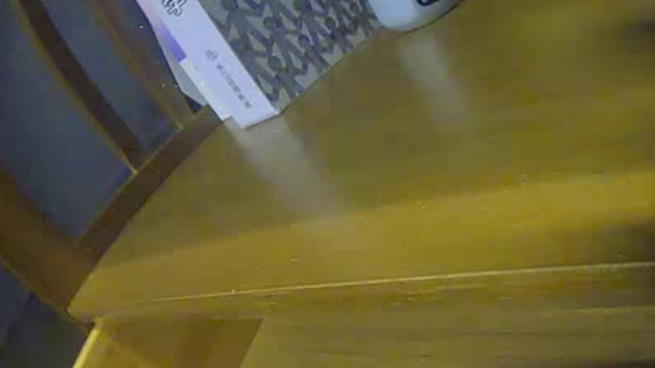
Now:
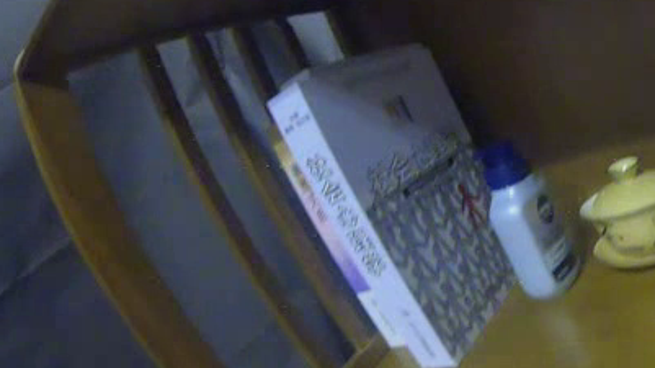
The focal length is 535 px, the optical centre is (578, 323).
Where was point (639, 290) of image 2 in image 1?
[532, 13]
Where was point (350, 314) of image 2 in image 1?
[166, 85]
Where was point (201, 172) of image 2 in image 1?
out of view
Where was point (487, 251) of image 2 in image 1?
out of view
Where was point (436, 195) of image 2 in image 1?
out of view
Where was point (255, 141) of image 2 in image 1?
out of view
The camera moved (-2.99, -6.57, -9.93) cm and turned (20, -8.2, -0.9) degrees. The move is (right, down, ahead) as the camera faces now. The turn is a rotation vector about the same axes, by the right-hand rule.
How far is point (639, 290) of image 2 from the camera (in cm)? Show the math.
Same point in image 1: (532, 13)
Lens distortion: too large to triangulate
Depth ≈ 37.2 cm
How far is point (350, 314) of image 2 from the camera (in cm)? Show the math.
Same point in image 1: (166, 85)
Lens distortion: too large to triangulate
Depth ≈ 39.9 cm
